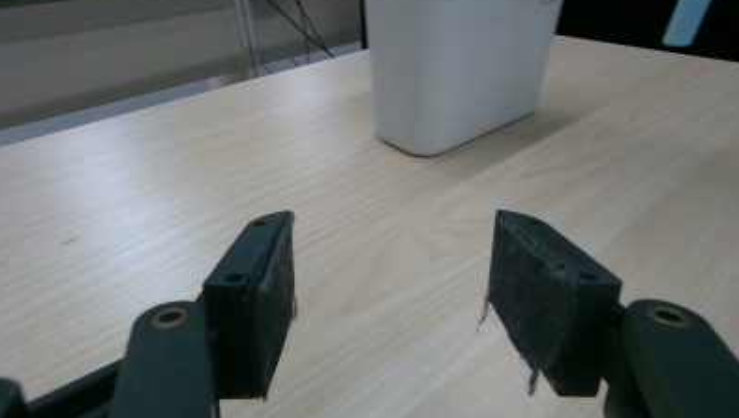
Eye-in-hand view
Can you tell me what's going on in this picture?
An open black gripper is held over a light wood-grain surface, with a white container standing further back.
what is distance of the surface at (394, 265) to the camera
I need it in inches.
8.2
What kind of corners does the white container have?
Rounded corners
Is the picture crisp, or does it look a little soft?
A little soft and grainy
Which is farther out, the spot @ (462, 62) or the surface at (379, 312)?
spot @ (462, 62)
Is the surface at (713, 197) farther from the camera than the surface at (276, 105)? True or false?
False
